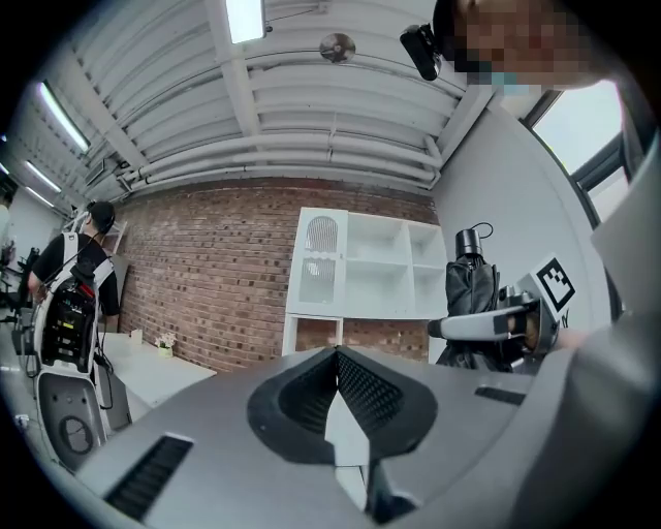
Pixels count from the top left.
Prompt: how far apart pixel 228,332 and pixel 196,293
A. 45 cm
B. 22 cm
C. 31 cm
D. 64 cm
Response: A

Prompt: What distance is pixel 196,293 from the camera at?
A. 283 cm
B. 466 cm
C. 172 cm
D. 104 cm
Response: D

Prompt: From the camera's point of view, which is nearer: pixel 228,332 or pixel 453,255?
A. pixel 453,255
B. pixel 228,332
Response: B

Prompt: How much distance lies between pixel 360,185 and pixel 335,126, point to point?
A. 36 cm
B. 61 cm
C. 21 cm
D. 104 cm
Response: B

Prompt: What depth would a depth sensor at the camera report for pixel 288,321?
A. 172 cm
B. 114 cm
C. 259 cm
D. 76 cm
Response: D

